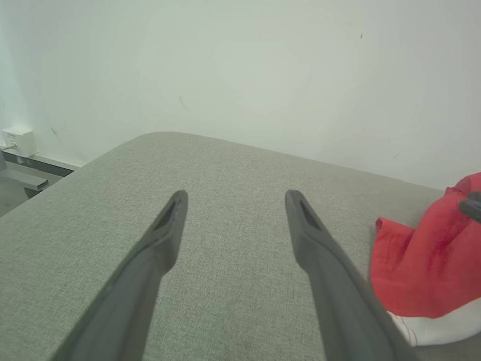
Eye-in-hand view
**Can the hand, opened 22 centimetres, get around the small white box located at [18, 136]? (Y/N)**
Y

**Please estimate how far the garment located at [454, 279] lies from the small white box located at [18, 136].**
115.3 centimetres

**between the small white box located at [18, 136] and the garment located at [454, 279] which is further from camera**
the small white box

